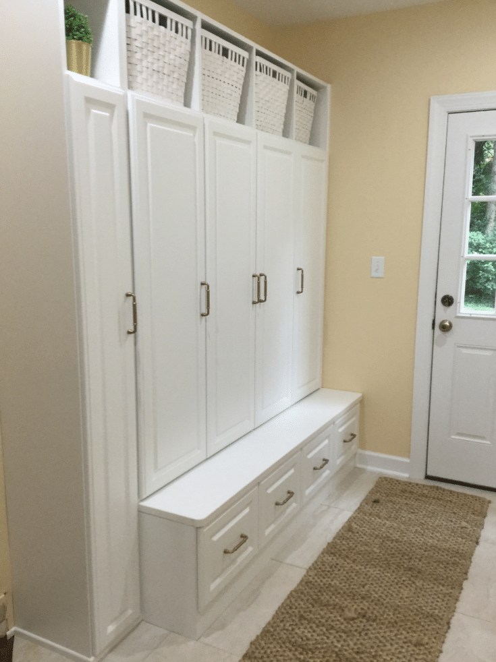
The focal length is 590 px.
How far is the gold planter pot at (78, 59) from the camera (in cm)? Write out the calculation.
Endpoints: (78, 40), (78, 73)
True size ≈ 9.8 cm
Size in pixels = 73 - 40 = 33 px
Distance = focal length · true size / size in pixels = 590 · 9.8 / 33 = 175.2 cm
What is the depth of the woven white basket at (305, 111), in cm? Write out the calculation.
Endpoints: (306, 85), (303, 143)
True size ≈ 30.7 cm
Size in pixels = √((306 - 303)² + (143 - 85)²) = 58 px
Distance = focal length · true size / size in pixels = 590 · 30.7 / 58 = 312.3 cm
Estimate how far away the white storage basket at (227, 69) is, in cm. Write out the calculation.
Endpoints: (202, 29), (235, 121)
True size ≈ 39.4 cm
Size in pixels = √((235 - 202)² + (121 - 29)²) = 98 px
Distance = focal length · true size / size in pixels = 590 · 39.4 / 98 = 237.2 cm
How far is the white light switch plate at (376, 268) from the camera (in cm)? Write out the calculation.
Endpoints: (378, 256), (377, 277)
True size ≈ 12.1 cm
Size in pixels = √((378 - 377)² + (277 - 256)²) = 21 px
Distance = focal length · true size / size in pixels = 590 · 12.1 / 21 = 340.0 cm
